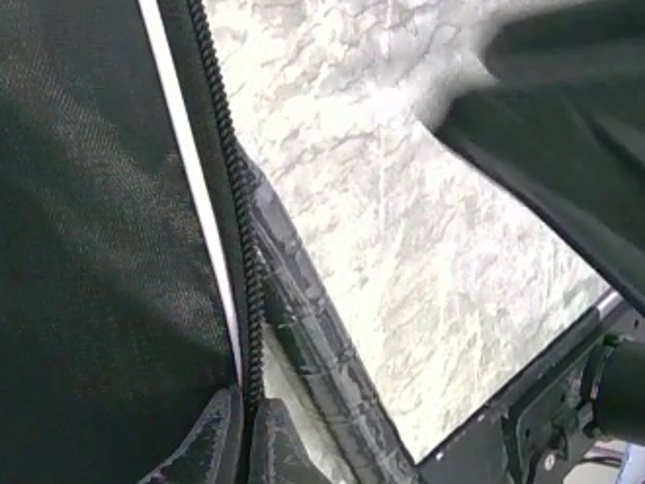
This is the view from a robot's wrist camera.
Point (x=632, y=395) is how far from point (x=477, y=481)?
(1) 0.064m (2) 0.205m (3) 0.115m
-> 3
Taking depth into account, what's the distance between point (x=47, y=106) and point (x=540, y=451)?
(1) 0.186m (2) 0.365m
-> 2
Which one's nearer, point (x=540, y=451) or point (x=516, y=153)?
(1) point (x=540, y=451) (2) point (x=516, y=153)
-> 2
Which one is closer up, point (x=632, y=395) or point (x=34, y=131)?
(1) point (x=632, y=395) (2) point (x=34, y=131)
-> 2
